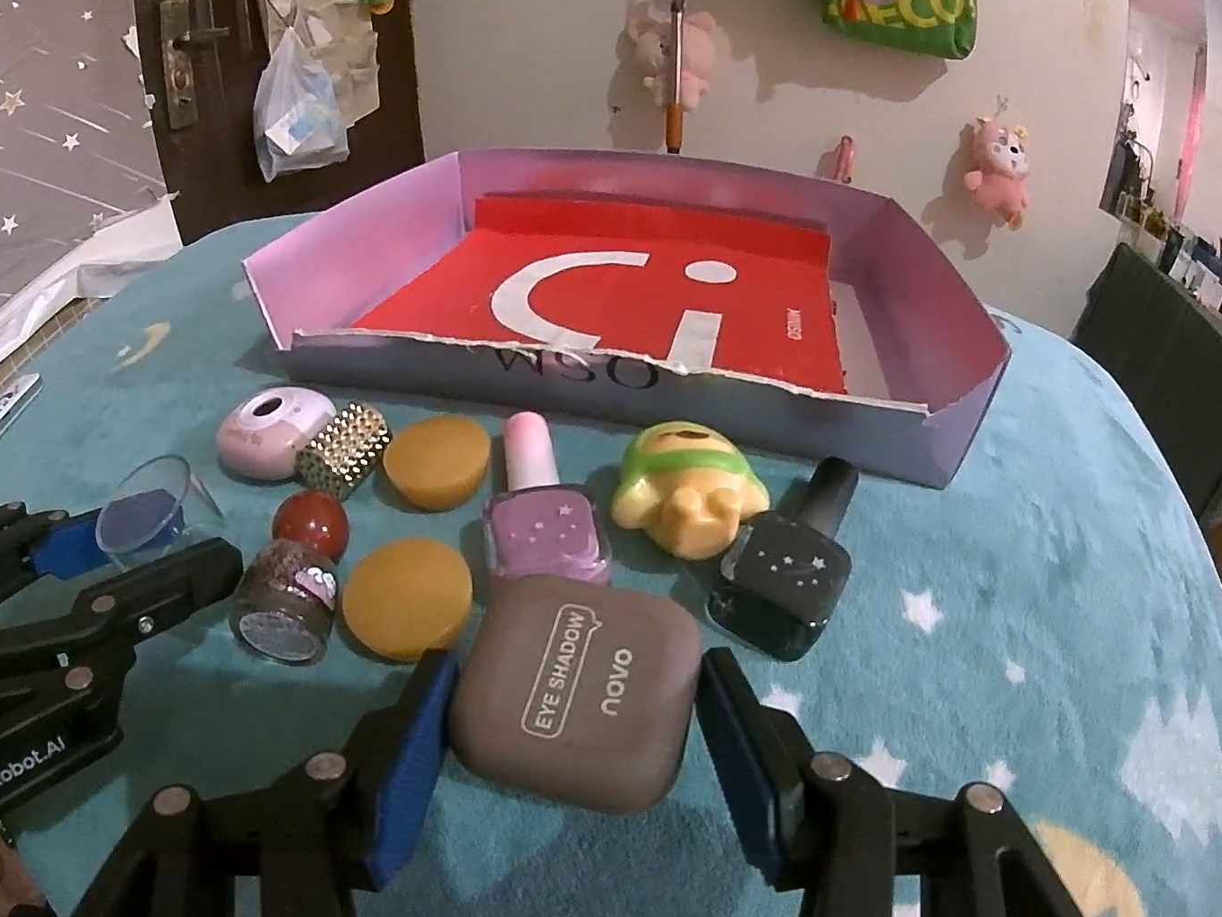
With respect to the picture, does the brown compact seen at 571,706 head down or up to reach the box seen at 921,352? Up.
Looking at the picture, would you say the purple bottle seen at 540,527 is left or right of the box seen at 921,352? Left.
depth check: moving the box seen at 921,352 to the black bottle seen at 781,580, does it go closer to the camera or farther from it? Closer.
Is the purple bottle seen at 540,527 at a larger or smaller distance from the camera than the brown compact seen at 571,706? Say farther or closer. Farther.
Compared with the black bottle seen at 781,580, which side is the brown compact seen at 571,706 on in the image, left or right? Left.
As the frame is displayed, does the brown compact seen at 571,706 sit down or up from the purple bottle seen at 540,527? Down.
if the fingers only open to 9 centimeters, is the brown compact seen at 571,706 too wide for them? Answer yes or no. No.
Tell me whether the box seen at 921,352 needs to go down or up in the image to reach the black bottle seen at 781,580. Down.
